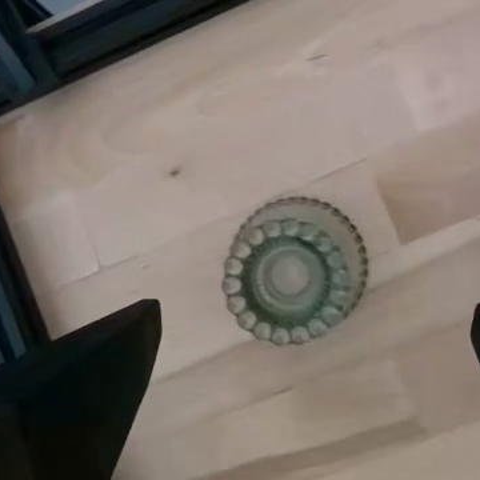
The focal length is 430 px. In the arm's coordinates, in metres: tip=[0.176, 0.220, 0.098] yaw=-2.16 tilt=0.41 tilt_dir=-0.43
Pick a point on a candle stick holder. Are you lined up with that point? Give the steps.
Candle stick holder: pixel (292, 271)
Where the gripper would land: (312, 310)
Gap right in the picture ≈ -0.007 m
Gap up in the picture ≈ 0.012 m
Picture right, in the arm's axes = (cos(yaw), sin(yaw)) = (cos(-2.16), sin(-2.16)) = (-0.556, -0.831)
Picture up, in the arm's axes = (-sin(yaw), cos(yaw)) = (0.831, -0.556)
Move = gap right × picture right + gap up × picture up = -0.007 × (-0.556, -0.831) + 0.012 × (0.831, -0.556) = (0.014, -0.001) m
New position = tip + move = (0.176, 0.220) + (0.014, -0.001) = (0.190, 0.219) m
Length of the move = √(0.014² + (-0.001)²) = 0.014 m
Lined up (within 0.02 m)? 0.014 < 0.02, so yes
